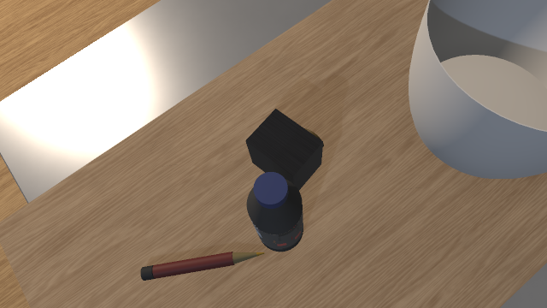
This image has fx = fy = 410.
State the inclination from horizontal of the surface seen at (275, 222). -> 64°
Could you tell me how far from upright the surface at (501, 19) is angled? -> 10°
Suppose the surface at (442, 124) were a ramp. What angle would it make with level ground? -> 86°
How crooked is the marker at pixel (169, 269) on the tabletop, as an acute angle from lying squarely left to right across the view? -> 9°
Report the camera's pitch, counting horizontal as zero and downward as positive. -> 66°
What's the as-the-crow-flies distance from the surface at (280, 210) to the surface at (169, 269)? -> 0.18 m
